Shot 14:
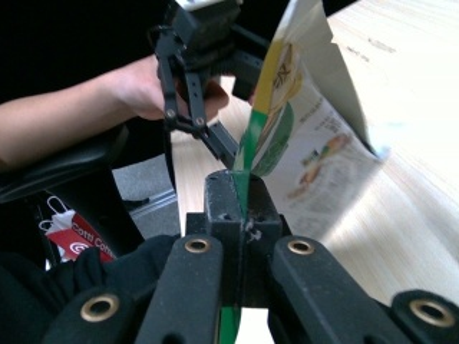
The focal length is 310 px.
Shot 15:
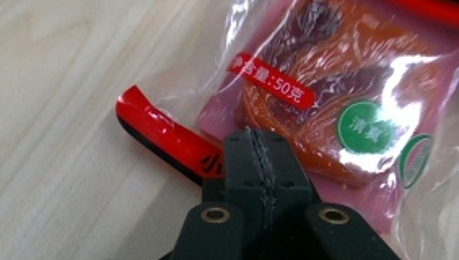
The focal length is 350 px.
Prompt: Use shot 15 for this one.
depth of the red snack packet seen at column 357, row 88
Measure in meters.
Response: 0.112m

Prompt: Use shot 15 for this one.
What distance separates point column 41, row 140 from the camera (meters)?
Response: 0.119m

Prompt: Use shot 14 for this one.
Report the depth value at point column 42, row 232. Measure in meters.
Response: 1.135m

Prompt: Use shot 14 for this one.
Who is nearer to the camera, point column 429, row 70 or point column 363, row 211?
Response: point column 363, row 211

